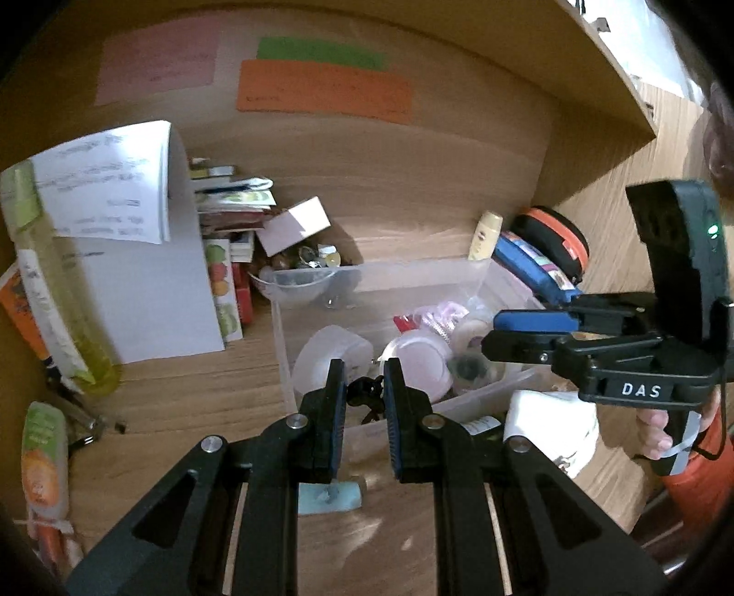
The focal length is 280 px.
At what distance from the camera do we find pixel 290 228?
0.268 meters

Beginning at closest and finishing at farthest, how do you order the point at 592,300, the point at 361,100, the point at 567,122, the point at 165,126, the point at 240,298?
the point at 165,126
the point at 592,300
the point at 240,298
the point at 361,100
the point at 567,122

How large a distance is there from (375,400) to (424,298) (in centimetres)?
21.9

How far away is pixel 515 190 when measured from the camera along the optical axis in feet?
1.473

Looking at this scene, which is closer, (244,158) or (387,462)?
(387,462)

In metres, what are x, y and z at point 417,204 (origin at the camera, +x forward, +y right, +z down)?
(0.395, 0.074, -0.135)

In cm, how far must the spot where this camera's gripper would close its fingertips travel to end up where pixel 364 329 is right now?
17.5

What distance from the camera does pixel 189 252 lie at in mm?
185

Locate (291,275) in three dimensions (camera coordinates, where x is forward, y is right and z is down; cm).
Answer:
(24.9, -6.9, -2.0)

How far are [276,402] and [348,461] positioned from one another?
0.260 feet

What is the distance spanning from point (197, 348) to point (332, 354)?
15.1cm

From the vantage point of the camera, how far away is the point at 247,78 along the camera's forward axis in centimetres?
21.1

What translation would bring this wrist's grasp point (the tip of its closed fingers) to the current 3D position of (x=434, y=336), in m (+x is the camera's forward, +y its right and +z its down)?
(0.089, 0.054, -0.003)

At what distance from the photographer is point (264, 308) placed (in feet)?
1.021

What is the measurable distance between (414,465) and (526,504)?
0.106 feet

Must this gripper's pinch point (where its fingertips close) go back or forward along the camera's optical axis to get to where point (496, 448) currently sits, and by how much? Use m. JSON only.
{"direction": "back", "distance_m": 0.062}

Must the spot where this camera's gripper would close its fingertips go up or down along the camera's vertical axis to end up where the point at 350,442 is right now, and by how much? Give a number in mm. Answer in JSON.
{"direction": "down", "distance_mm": 51}

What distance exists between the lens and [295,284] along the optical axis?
26.0cm

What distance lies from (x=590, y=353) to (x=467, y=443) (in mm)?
86

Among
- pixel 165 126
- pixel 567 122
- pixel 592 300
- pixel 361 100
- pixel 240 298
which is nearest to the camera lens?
pixel 165 126

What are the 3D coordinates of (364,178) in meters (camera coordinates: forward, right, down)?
(0.340, -0.003, -0.153)

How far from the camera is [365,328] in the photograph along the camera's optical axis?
1.009 ft

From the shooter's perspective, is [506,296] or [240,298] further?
[506,296]

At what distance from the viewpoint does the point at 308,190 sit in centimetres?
32.2

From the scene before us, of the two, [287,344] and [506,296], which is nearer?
[287,344]

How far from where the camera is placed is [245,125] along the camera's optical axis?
24.4 cm

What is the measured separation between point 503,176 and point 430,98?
20.4 centimetres
